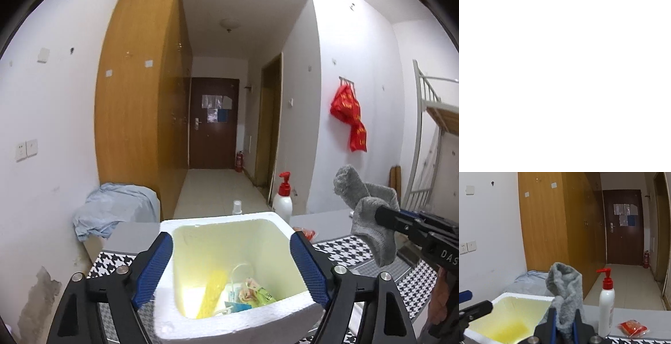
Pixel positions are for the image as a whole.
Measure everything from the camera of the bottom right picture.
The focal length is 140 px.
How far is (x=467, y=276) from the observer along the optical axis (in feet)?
3.33

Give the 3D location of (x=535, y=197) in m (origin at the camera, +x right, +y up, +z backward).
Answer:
(-0.323, 0.695, -1.493)

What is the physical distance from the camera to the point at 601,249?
3.25m

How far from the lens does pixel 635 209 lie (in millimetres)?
3234

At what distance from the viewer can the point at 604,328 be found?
1.139ft

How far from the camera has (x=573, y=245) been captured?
63.09 inches

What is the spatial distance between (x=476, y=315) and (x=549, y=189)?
59.19 inches

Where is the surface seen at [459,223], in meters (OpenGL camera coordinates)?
(-0.882, 0.331, -0.928)

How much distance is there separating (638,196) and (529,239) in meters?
3.09

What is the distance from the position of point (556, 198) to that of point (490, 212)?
0.69 m

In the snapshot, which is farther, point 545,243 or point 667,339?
point 545,243

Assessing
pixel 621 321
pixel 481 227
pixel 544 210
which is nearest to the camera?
pixel 621 321

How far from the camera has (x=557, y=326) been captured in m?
0.10

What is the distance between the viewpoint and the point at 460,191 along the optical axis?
88.5 cm

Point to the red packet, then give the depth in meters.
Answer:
(632,327), 0.345 meters

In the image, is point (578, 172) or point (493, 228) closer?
point (493, 228)

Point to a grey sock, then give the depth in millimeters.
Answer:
(566, 299), 118 millimeters

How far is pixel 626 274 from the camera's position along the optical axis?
292.7 cm

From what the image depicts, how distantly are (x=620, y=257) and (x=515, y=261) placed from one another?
2.95 metres
